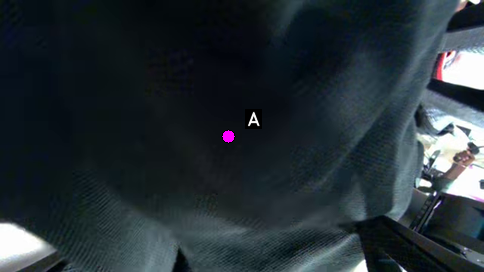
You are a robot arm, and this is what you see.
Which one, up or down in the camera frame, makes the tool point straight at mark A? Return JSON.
{"value": "up"}
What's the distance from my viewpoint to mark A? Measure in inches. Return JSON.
{"value_in": 2.6}
